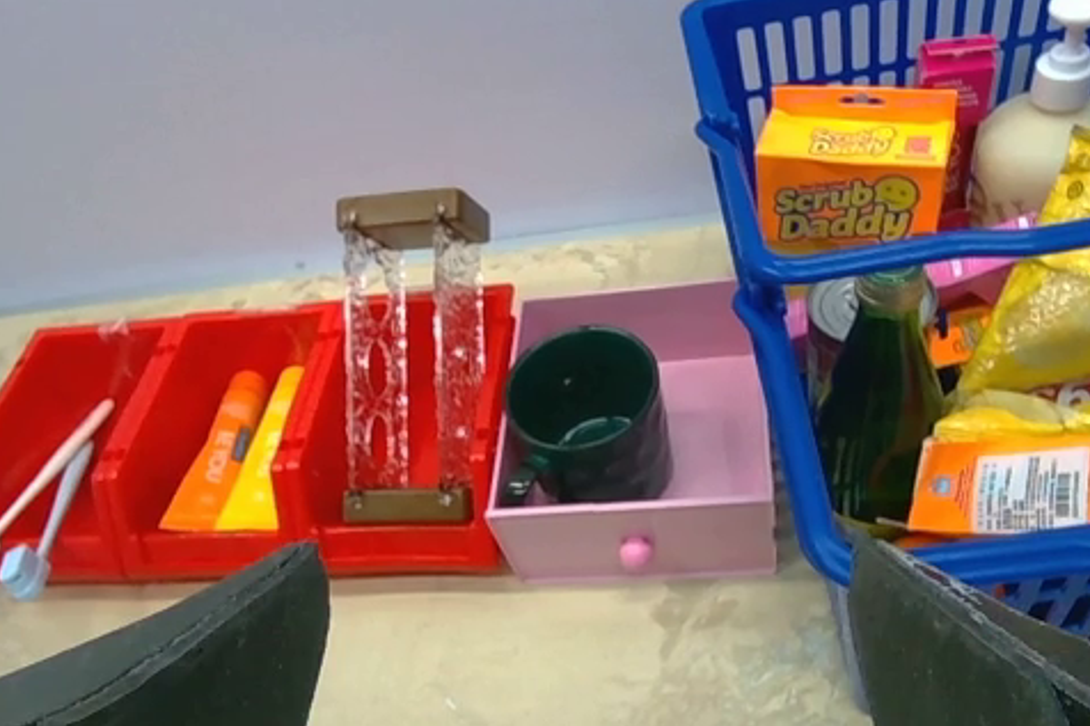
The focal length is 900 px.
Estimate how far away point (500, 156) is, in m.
0.703
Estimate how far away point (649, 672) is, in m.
0.485
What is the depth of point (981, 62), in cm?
48.7
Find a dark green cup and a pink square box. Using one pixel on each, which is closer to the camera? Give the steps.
Dark green cup: pixel (582, 404), depth ≈ 55.5 cm
Pink square box: pixel (708, 527), depth ≈ 47.2 cm
Comparison: 47.2 < 55.5
Closer to the camera: pink square box
